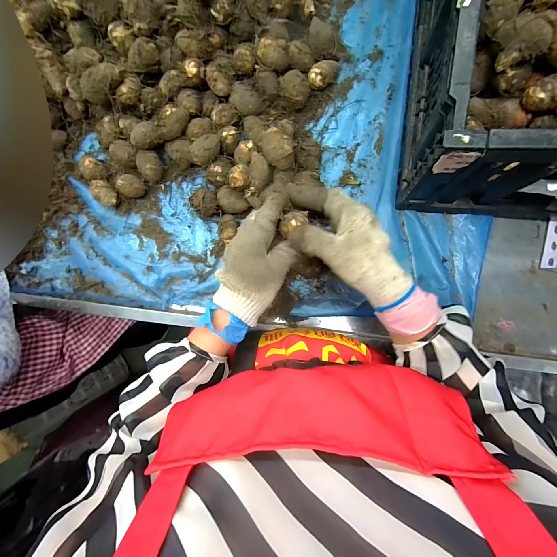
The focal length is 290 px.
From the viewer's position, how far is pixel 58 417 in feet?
3.174

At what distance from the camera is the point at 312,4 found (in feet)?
1.422

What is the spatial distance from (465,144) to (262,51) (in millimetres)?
336

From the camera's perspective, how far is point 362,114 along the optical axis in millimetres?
459

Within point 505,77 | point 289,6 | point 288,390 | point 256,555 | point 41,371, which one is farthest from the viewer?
point 41,371

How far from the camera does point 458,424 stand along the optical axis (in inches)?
8.61

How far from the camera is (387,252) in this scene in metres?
0.307

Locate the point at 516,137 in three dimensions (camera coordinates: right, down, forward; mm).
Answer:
(190, -112, 228)

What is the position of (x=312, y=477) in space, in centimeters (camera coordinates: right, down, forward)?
(2.2, 12.9, 18.6)

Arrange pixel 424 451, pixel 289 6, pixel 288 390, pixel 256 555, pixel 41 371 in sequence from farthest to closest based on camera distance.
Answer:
pixel 41 371 > pixel 289 6 > pixel 288 390 > pixel 424 451 > pixel 256 555

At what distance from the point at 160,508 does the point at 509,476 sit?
0.214 m

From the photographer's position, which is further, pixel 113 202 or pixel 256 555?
pixel 113 202

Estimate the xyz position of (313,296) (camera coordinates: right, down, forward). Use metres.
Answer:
(0.058, 0.029, 0.467)

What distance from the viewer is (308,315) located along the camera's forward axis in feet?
1.526

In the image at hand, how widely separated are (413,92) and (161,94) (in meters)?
0.381

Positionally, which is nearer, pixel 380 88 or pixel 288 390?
pixel 288 390

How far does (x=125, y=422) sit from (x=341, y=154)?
46.8 cm

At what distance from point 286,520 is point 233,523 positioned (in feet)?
0.101

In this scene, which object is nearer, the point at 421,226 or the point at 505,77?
the point at 505,77

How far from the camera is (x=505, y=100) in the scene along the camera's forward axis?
1.192 ft

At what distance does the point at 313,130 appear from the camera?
46.2cm

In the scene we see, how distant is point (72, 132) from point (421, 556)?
67.6 cm

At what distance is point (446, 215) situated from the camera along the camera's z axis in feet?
1.478
